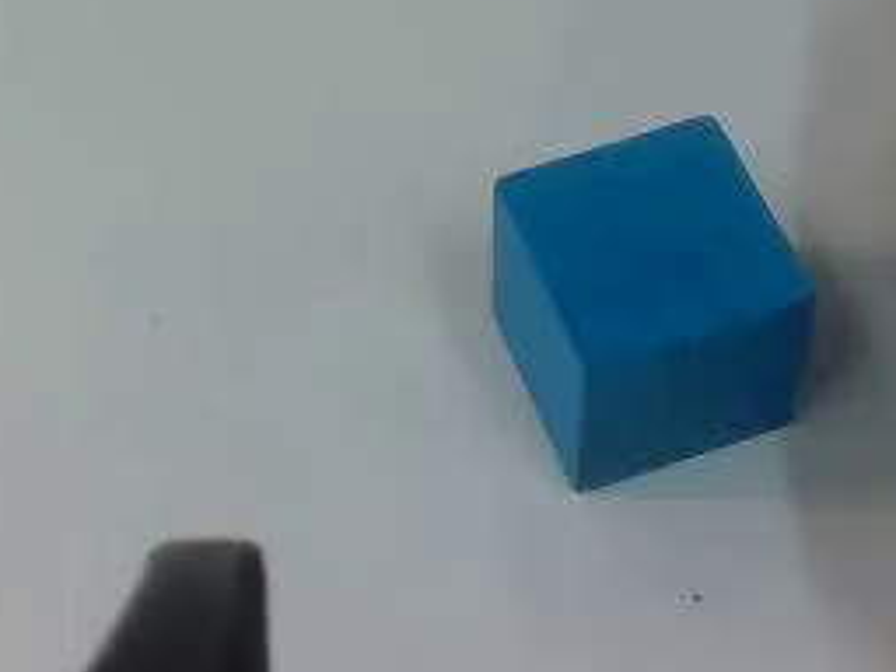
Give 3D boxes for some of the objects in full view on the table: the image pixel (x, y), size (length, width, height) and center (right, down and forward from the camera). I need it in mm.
- blue cube: [652, 309], [52, 49, 49], [38, -4, 443] mm

